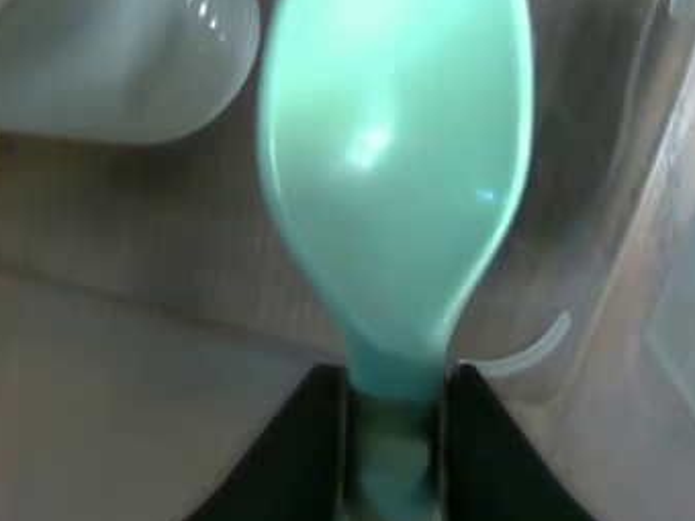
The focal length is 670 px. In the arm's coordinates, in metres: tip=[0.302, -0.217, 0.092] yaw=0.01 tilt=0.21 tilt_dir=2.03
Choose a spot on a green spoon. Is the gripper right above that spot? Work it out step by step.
Green spoon: at (389, 205)
Going straight down, the gripper lands at: (376, 397)
Error right in the image ≈ 0.001 m
Error up in the image ≈ 0.026 m
Image right, in the arm's axes = (cos(yaw), sin(yaw)) = (cos(0.01), sin(0.01)) = (1.000, 0.010)
Image up, in the arm's axes = (-sin(yaw), cos(yaw)) = (-0.010, 1.000)
Move = error right × image right + error up × image up = 0.001 × (1.000, 0.010) + 0.026 × (-0.010, 1.000) = (0.001, 0.026) m
New position = tip + move = (0.302, -0.217) + (0.001, 0.026) = (0.303, -0.191) m
Length of the move = √(0.001² + 0.026²) = 0.026 m
Lined up (within 0.02 m)? 0.026 ≥ 0.02, so no
